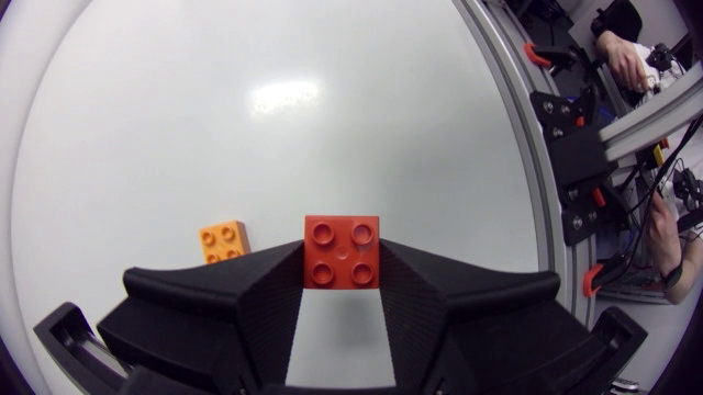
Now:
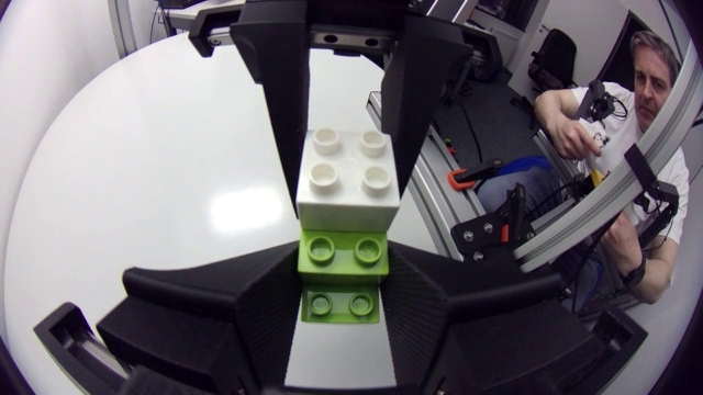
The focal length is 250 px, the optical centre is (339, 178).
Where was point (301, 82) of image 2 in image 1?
moved
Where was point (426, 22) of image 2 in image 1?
out of view
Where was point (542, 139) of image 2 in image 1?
[605, 74]
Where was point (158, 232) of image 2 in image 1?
[184, 63]
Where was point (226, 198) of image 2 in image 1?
[272, 25]
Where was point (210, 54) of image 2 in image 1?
out of view
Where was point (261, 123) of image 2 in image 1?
out of view
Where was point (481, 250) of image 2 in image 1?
[560, 128]
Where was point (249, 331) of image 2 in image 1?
on the gripper
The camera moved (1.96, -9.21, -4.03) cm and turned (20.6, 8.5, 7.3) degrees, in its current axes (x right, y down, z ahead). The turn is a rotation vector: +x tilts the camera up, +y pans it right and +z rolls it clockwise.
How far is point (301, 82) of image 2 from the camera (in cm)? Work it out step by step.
Match in image 1: it moved, so can't triangulate
Estimated depth ≈ 8.4 cm
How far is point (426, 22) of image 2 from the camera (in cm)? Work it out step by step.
Match in image 1: out of view, so can't triangulate
Estimated depth ≈ 8.6 cm
